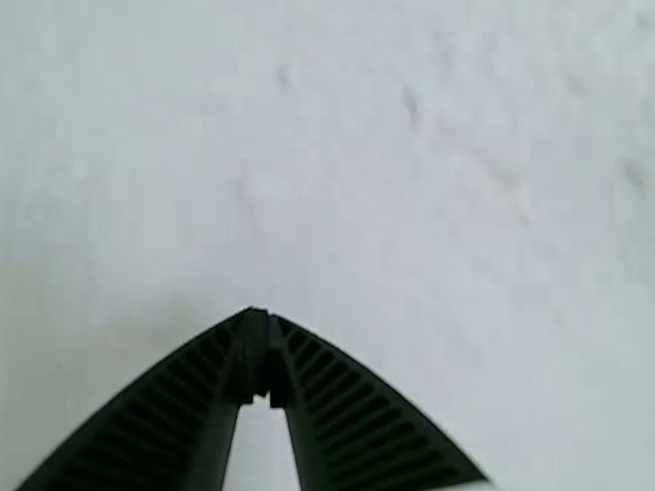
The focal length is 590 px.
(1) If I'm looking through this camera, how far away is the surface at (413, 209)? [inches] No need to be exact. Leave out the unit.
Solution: 7
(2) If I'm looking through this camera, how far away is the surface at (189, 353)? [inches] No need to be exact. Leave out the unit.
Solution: 4
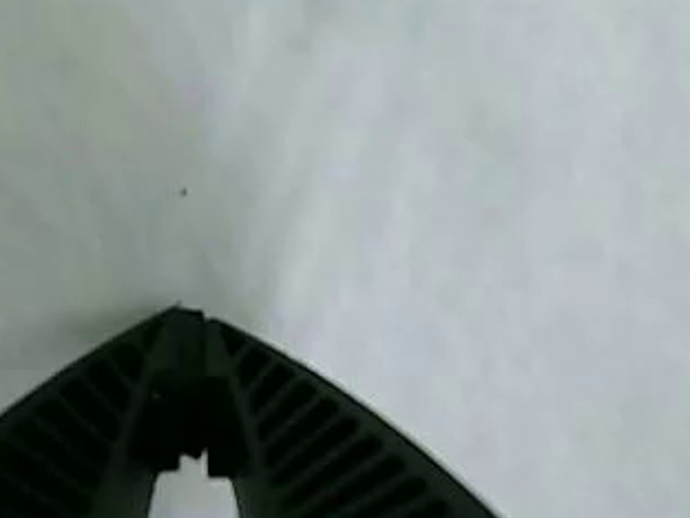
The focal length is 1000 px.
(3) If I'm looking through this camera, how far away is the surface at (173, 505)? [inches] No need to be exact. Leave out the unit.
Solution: 5
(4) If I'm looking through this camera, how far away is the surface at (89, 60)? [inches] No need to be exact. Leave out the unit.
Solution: 5
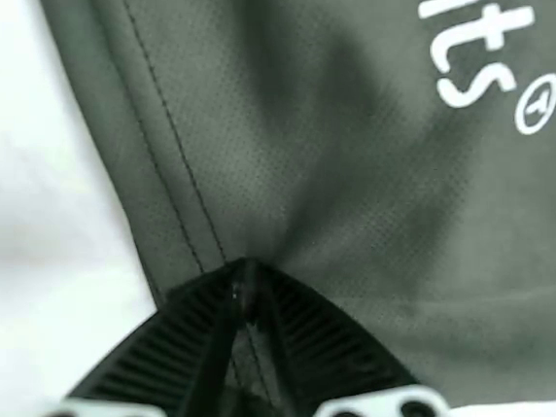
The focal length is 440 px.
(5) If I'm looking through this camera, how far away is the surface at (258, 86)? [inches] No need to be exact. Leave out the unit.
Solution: 4
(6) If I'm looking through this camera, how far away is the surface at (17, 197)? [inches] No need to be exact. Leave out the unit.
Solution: 5
